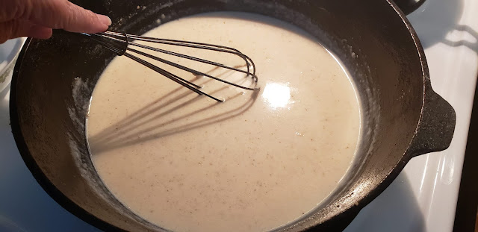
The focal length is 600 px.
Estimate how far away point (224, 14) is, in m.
0.57
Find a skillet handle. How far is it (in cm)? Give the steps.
Location: (433, 126)
Edges: (424, 153), (442, 98)
Span in the image = √((442 - 424)² + (153 - 98)²) = 58 px
True span ≈ 3.8 cm
Distance from the camera = focal length × true span / span in the image = 600 × 3.8 / 58 = 39.3 cm
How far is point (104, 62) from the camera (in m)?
0.54
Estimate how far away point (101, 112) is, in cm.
51.0
